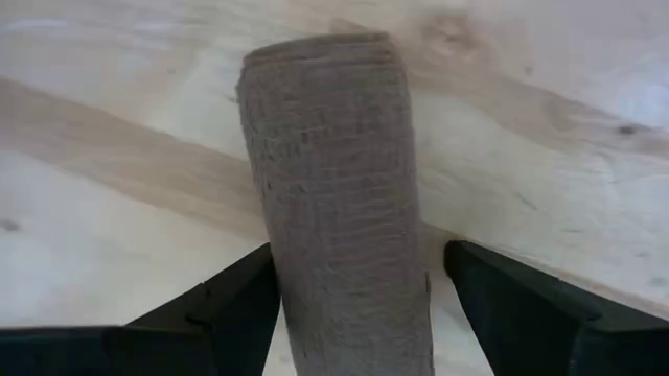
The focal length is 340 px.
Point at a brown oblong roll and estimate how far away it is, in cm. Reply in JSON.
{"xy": [324, 93], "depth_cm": 7.7}
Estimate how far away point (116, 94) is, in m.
0.11
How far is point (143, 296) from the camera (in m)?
0.14
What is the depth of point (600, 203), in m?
0.10
